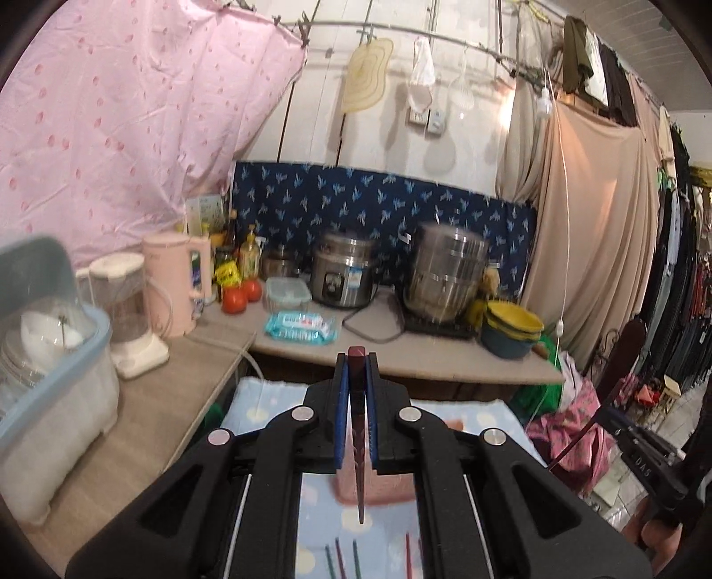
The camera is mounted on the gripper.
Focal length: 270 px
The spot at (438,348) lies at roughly 85.8 centimeters from the camera.
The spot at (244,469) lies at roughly 6.1 centimeters from the camera.
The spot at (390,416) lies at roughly 8.2 centimeters from the camera.
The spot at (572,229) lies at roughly 97.3 centimeters from the camera.
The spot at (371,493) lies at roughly 32.9 centimeters from the camera.
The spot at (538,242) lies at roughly 105.1 centimeters from the camera.
